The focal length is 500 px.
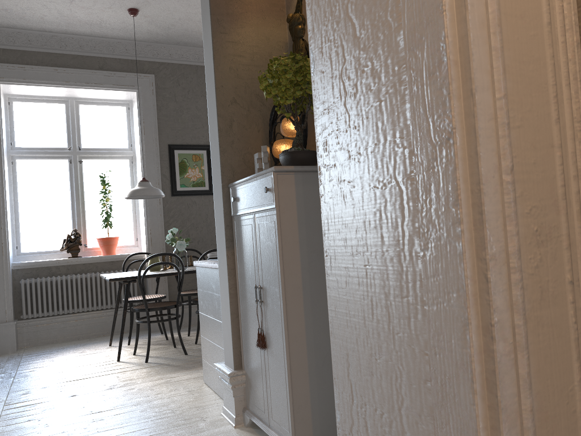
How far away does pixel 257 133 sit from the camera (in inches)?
111

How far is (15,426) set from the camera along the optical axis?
2911 millimetres

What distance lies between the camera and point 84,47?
5.58 meters

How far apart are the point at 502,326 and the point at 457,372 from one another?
0.09m

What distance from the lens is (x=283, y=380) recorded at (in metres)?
2.21

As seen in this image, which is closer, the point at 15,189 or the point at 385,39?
the point at 385,39

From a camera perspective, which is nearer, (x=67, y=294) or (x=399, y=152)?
(x=399, y=152)

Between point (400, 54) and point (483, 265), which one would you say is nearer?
point (483, 265)

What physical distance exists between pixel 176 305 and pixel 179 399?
4.51 ft

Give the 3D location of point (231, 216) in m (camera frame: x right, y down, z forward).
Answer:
(-0.44, -0.01, 2.73)

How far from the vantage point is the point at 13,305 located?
17.1 feet

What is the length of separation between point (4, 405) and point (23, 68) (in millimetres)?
3559

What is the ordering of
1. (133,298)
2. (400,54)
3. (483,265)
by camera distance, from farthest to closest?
(133,298), (400,54), (483,265)

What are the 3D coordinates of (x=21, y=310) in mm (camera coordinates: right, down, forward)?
(-3106, 990, 5364)

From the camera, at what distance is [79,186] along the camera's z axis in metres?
5.83

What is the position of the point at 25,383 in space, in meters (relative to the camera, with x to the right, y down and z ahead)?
(-2.21, 1.27, 3.86)

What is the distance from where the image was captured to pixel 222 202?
2.73 metres

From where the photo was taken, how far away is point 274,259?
2.23 m

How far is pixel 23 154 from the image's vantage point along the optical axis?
5.59 meters

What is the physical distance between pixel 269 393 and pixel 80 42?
4.81 meters

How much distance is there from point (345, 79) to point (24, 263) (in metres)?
5.54

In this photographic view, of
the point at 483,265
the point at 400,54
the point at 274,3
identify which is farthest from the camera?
the point at 274,3

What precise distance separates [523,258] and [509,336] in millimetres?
98
